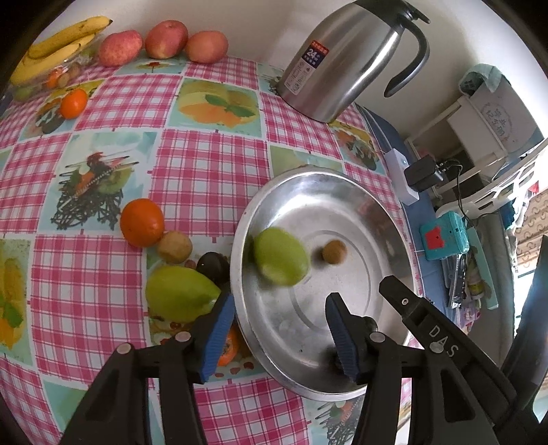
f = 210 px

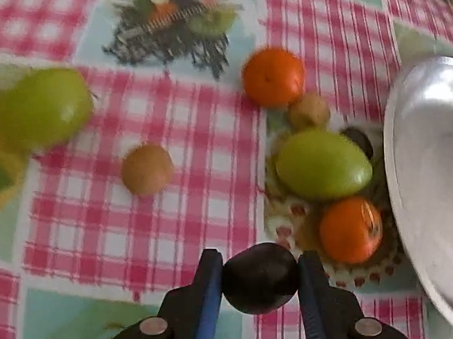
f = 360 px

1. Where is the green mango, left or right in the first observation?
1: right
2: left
2
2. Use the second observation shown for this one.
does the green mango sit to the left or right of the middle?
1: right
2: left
1
